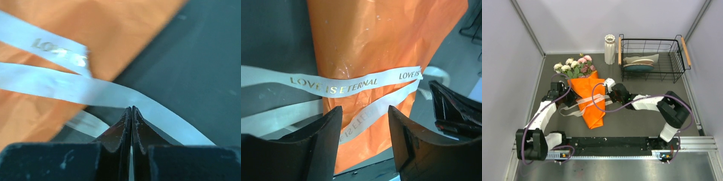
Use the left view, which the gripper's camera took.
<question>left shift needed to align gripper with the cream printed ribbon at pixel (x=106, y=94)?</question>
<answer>yes</answer>
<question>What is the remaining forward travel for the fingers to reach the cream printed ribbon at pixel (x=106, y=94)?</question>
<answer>2.8cm more.</answer>
